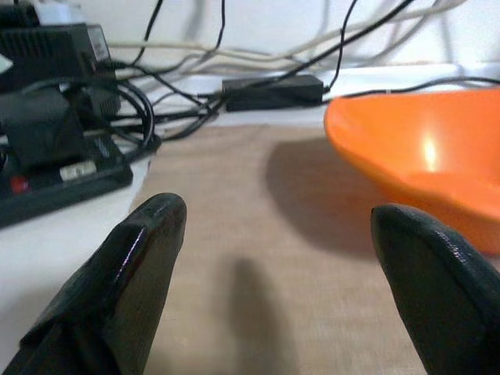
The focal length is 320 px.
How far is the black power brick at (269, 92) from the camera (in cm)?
43.7
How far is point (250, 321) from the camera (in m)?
0.15
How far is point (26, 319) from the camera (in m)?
0.15
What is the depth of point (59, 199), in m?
0.23
